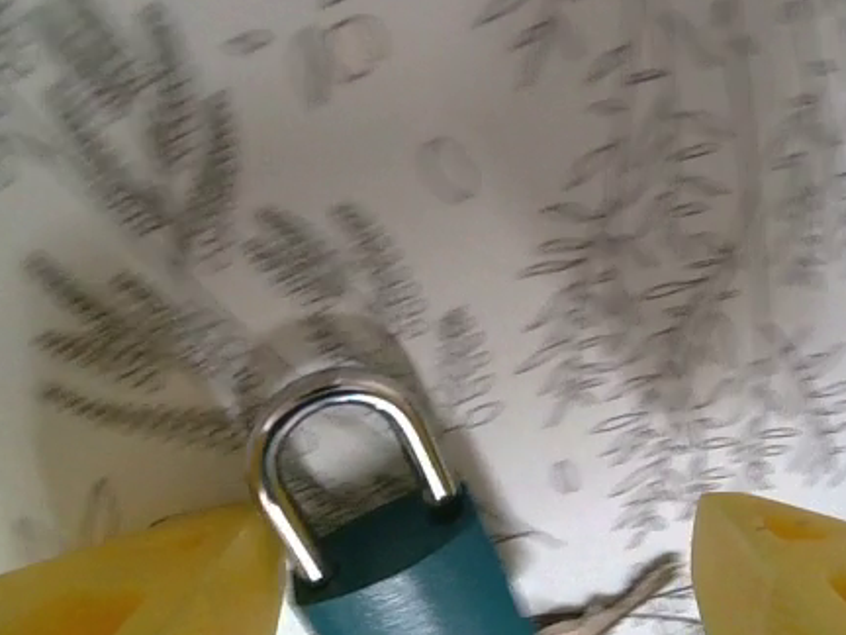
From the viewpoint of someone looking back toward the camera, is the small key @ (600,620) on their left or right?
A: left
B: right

A

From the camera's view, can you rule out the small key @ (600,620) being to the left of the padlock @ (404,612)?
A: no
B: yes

B

